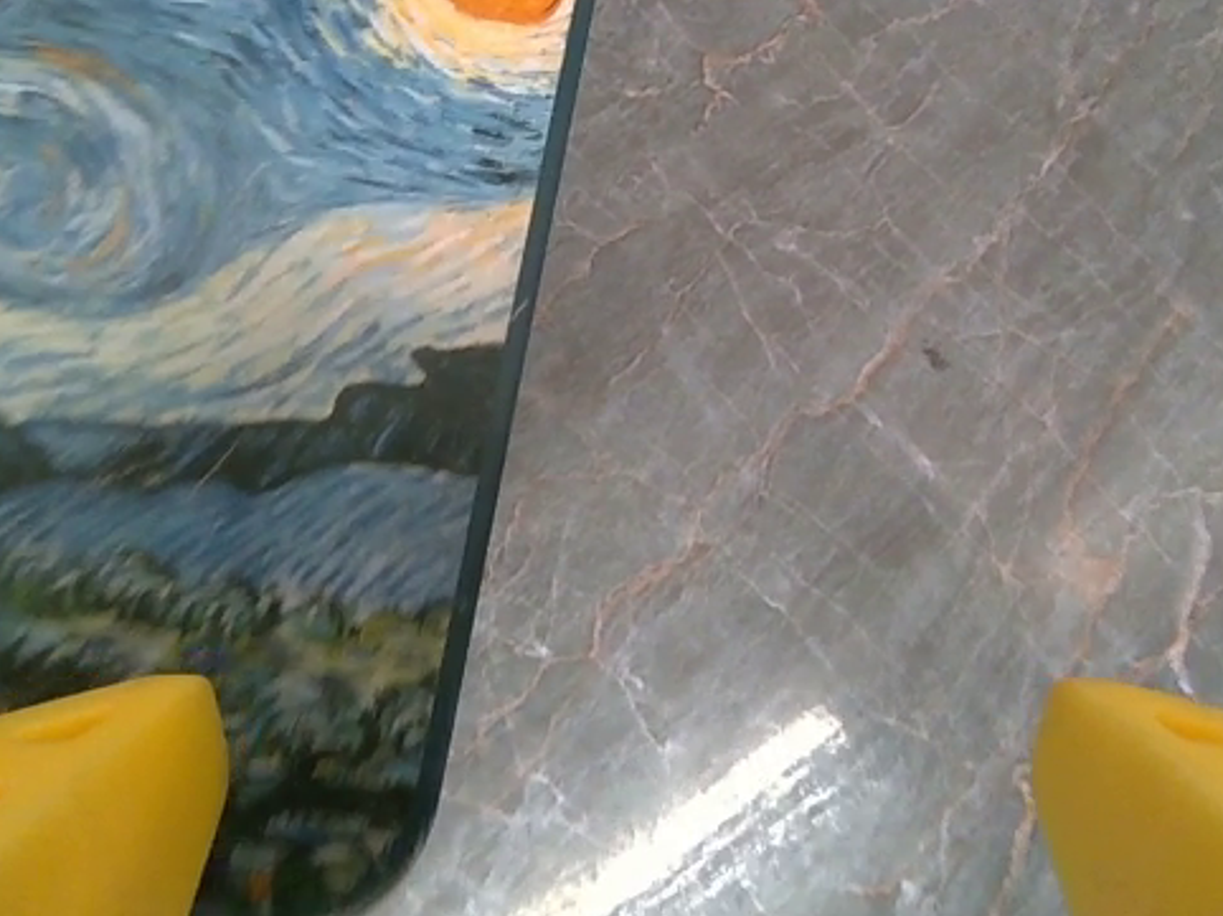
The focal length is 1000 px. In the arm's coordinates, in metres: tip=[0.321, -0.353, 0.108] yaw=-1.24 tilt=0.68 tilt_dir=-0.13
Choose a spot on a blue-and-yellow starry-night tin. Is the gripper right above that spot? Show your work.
Blue-and-yellow starry-night tin: at (145, 252)
Going straight down, the gripper lands at: (462, 621)
Error right in the picture ≈ -0.046 m
Error up in the picture ≈ 0.048 m
Picture right, in the arm's axes = (cos(yaw), sin(yaw)) = (cos(-1.24), sin(-1.24)) = (0.325, -0.946)
Picture up, in the arm's axes = (-sin(yaw), cos(yaw)) = (0.946, 0.325)
Move = error right × picture right + error up × picture up = -0.046 × (0.325, -0.946) + 0.048 × (0.946, 0.325) = (0.030, 0.059) m
Goal = tip + move = (0.321, -0.353) + (0.030, 0.059) = (0.351, -0.294) m
Distance to move = √(0.030² + 0.059²) = 0.066 m
Lined up (within 0.02 m)? 0.066 ≥ 0.02, so no
